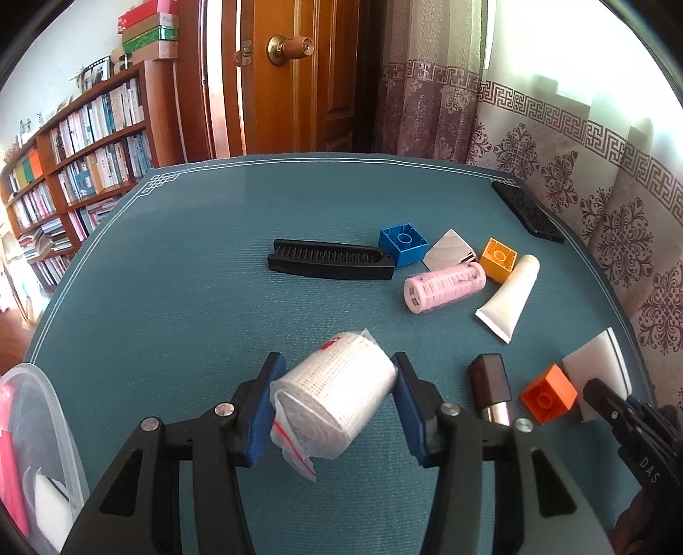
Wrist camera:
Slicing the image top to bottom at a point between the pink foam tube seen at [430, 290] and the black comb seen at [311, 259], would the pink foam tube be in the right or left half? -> right
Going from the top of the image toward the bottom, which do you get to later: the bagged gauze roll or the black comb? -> the bagged gauze roll
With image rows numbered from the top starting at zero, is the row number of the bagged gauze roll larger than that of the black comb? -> yes
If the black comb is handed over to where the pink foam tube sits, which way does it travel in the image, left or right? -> right
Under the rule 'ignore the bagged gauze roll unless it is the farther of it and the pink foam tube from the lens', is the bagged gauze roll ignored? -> yes
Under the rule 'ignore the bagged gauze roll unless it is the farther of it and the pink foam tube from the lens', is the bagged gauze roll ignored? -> yes
